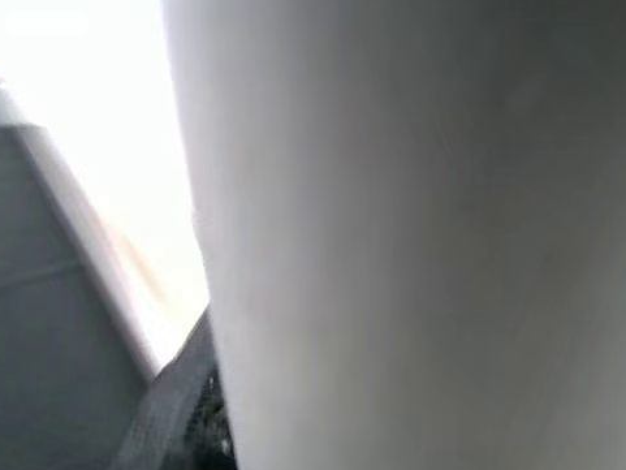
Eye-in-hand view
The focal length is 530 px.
What distance is the spot at x=591, y=237 from the camera at? 42 mm
Distance, the spot at x=591, y=237 to the spot at x=283, y=173? 26 mm
From this vantage point, how far off is the spot at x=319, y=189? 44 mm
Give me the direct distance from the spot at x=388, y=103 to the spot at x=462, y=376. 27 mm
What is the depth value of the spot at x=299, y=392? 56 mm
camera to the spot at x=460, y=26 distance pls 36 mm
For this image, determine the depth of the spot at x=283, y=173. 46 mm
